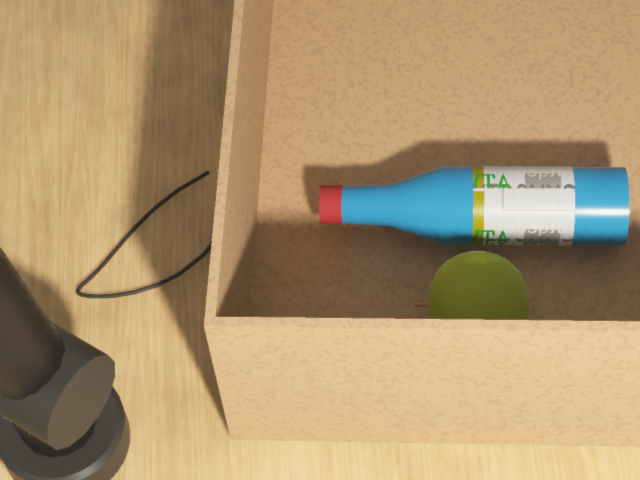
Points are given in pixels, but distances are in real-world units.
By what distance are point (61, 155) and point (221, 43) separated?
6.73 inches

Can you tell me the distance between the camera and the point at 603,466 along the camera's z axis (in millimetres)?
1079

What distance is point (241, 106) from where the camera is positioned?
1.095 meters

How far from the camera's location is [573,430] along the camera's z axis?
106.8 cm

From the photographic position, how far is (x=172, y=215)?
1.213m

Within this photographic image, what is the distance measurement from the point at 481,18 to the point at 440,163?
15.6 centimetres

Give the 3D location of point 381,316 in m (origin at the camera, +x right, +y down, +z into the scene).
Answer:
(0.046, 0.058, 1.150)

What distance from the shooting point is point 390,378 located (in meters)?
1.012

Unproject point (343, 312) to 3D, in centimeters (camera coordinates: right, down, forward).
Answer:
(1.8, 5.5, 115.4)

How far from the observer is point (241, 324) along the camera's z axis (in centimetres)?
96.1

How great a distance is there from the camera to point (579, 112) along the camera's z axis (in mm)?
1243

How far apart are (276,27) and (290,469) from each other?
410mm

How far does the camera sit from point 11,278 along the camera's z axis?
88.7cm

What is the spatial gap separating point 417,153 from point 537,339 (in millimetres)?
307

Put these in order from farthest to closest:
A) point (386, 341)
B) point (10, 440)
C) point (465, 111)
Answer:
point (465, 111), point (10, 440), point (386, 341)

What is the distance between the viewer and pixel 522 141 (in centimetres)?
123.0

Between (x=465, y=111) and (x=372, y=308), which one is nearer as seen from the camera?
(x=372, y=308)

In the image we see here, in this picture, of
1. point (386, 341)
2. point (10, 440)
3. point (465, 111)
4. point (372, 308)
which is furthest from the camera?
point (465, 111)

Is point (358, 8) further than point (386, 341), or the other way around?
point (358, 8)

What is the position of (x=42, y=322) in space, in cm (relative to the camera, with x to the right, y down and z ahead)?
(-17.2, 5.1, 94.5)

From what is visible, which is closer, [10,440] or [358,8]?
[10,440]

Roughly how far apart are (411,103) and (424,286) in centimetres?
17.6

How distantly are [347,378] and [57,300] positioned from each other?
278 mm
